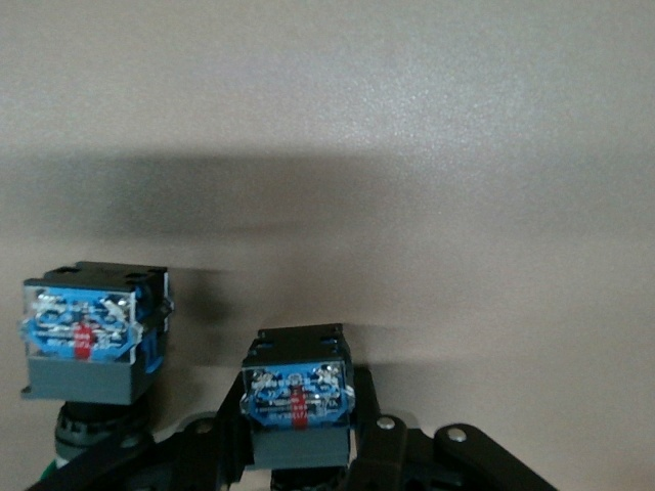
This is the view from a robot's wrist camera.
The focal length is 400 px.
Q: The point at (471, 103) is how far from the camera?
A: 13.0 centimeters.
Q: Depth estimate for the point at (231, 120), please.
A: I'd estimate 13.0 centimeters.
Q: Can you tell if the point at (281, 361) is more than 20 centimeters away from the camera?
A: no
Q: The point at (439, 266): more than 11 centimeters from the lens or not?
A: yes
Q: Estimate the real-world distance between the point at (345, 171) and the point at (281, 361).
A: approx 6.6 centimeters
